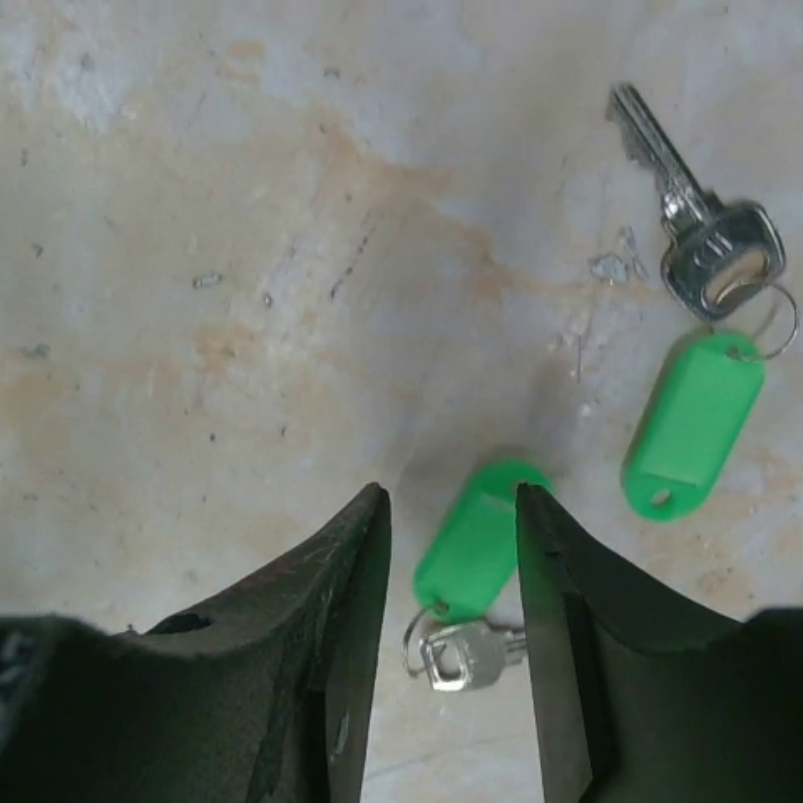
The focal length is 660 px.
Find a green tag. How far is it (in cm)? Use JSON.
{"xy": [710, 388], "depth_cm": 14.6}
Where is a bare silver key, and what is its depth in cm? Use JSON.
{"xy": [725, 255], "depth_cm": 13.9}
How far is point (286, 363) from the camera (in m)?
0.146
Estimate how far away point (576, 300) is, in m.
0.143
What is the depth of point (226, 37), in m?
0.122
